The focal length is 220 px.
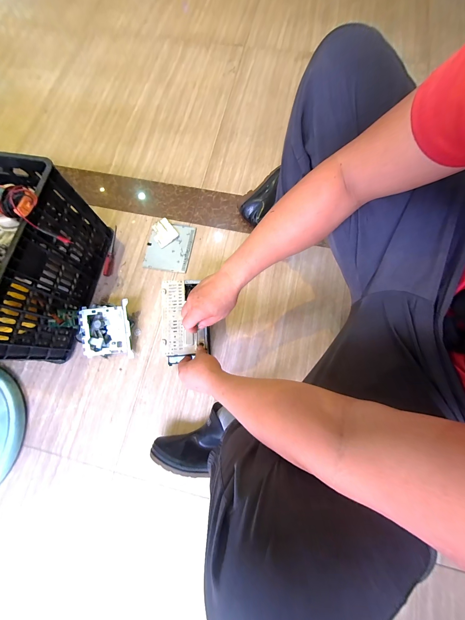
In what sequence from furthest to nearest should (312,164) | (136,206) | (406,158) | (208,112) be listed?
1. (208,112)
2. (136,206)
3. (312,164)
4. (406,158)

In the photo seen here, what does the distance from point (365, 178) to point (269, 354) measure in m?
0.504

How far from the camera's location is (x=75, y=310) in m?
0.682

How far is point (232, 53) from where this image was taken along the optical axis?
3.402 ft

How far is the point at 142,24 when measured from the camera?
3.484 feet

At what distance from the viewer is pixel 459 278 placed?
27.9 centimetres

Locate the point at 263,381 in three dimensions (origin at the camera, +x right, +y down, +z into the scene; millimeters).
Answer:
(43, 98, 304)

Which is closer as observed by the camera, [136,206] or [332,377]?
[332,377]

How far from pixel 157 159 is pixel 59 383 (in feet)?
2.892

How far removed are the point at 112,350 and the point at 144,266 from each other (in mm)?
296

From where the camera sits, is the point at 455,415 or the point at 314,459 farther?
the point at 455,415

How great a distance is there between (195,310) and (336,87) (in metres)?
0.370

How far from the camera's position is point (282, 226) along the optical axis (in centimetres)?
34.2

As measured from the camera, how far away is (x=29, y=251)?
0.520 metres

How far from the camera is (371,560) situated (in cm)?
18.6

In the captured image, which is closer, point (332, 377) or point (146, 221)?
point (332, 377)

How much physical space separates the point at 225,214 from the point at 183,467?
78.5cm

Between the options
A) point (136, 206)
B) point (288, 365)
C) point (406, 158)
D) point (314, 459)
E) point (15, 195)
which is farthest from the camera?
point (136, 206)

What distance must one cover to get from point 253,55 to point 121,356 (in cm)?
146.0

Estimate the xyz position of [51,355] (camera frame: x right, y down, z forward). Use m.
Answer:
(-0.531, 0.134, 0.653)

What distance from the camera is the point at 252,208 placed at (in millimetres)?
745

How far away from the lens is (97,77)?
1025 millimetres

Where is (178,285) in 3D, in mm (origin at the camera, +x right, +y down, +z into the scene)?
(-131, -60, 539)
